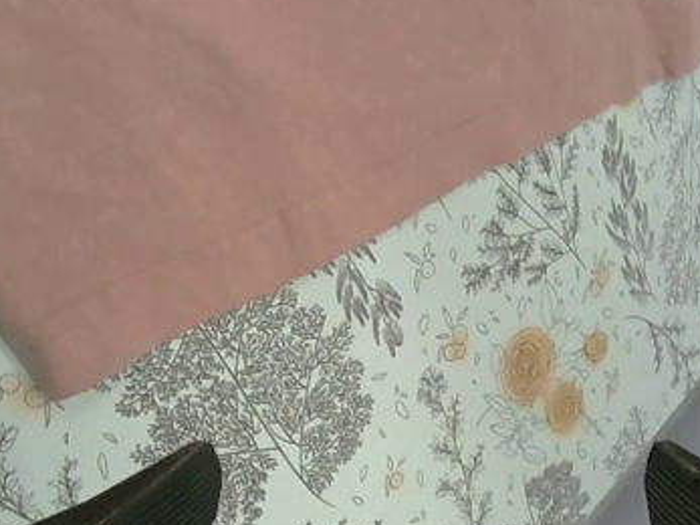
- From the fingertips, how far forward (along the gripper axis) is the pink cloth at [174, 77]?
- 154 millimetres
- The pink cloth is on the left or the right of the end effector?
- left
